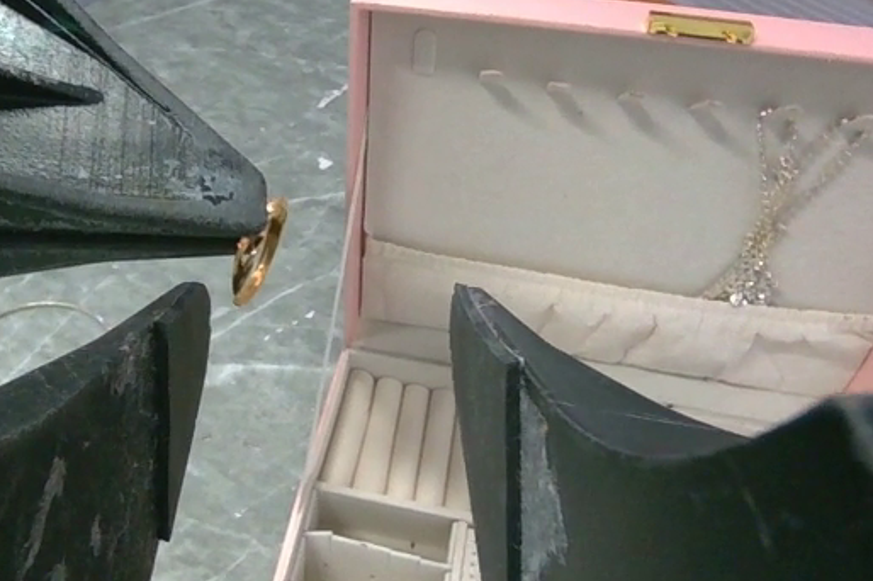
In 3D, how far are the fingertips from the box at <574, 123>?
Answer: 166 millimetres
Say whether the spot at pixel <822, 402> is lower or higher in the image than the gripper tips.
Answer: lower
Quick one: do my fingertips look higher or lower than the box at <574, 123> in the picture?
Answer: lower
